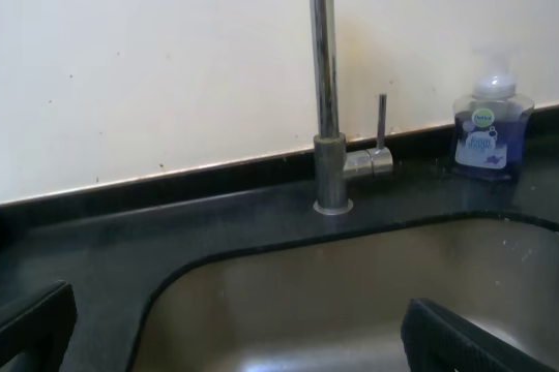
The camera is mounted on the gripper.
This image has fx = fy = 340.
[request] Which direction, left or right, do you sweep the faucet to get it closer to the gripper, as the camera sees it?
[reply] left
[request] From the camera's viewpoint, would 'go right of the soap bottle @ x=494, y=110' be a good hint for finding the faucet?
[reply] no
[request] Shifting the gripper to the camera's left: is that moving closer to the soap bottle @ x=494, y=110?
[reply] no
